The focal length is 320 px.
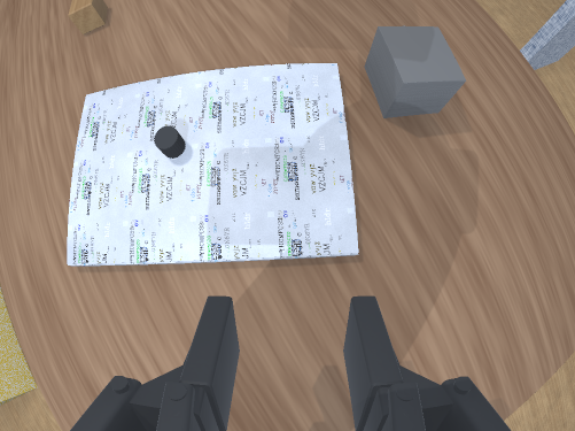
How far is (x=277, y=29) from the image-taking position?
0.240 m

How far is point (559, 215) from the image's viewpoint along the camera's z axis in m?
0.209

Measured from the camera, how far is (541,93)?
9.14 inches

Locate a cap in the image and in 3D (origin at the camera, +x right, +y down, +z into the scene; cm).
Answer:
(169, 141), at (-7.5, -4.7, 18.9)

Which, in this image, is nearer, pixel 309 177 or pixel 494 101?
pixel 309 177

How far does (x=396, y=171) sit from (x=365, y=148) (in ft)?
0.090

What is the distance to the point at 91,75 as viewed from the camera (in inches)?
9.28

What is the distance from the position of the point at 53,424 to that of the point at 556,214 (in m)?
1.541

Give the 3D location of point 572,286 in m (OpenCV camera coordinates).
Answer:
(0.254, 0.058, 0.197)

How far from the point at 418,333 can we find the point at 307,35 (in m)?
0.247

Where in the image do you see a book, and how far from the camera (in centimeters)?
(226, 172), 20.3 centimeters

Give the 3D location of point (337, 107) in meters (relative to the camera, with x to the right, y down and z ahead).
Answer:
(0.035, -0.075, 0.211)

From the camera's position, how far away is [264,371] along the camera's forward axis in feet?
0.623

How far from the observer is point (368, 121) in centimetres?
22.2

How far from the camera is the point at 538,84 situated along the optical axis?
0.234 metres

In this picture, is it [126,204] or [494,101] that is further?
[494,101]

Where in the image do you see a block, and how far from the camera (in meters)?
(412, 70), 0.177 meters

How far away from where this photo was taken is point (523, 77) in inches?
9.26

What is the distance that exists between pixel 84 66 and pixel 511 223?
40.0cm
